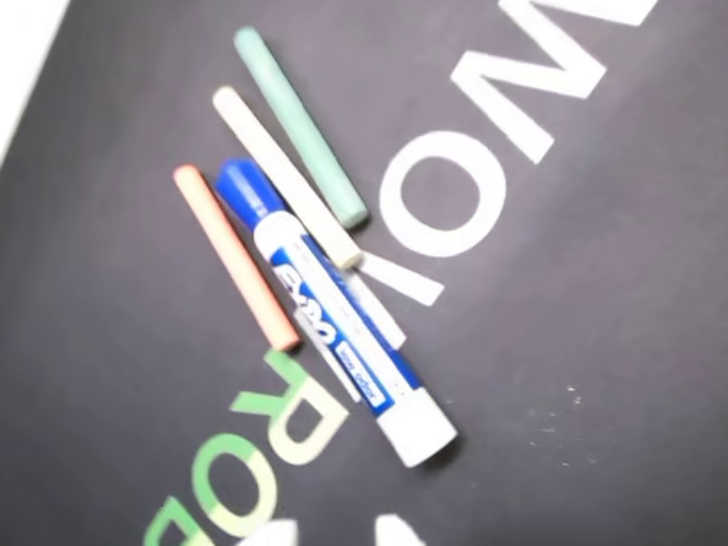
Need depth of the surface at (310,109) from the camera.
The depth is 18.2 centimetres.
how far is the surface at (607,252) from the surface at (715,78) in real life
My estimate is 5.0 centimetres.
Would you say the surface at (527,232) lies more than 30 centimetres from where the camera is?
No.
